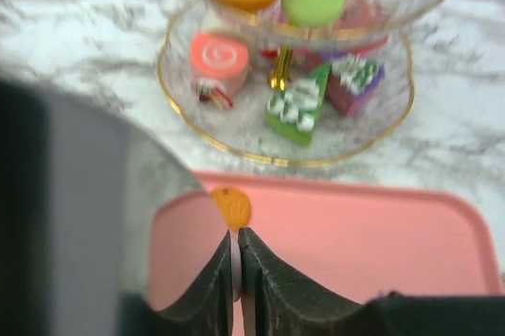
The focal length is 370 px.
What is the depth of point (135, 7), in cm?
44.1
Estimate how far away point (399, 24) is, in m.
0.227
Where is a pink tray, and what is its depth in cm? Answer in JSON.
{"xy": [367, 241], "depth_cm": 30.3}
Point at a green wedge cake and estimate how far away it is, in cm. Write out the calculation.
Position in the image: (293, 110)
Edge pixels: (276, 91), (321, 105)
Span in pixels = sqrt((321 - 276)^2 + (105 - 91)^2) = 47 px
Real span ≈ 4.1 cm
Distance from the camera = focal length * real span / span in pixels = 370 * 4.1 / 47 = 32.3 cm
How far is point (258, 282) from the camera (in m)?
0.089
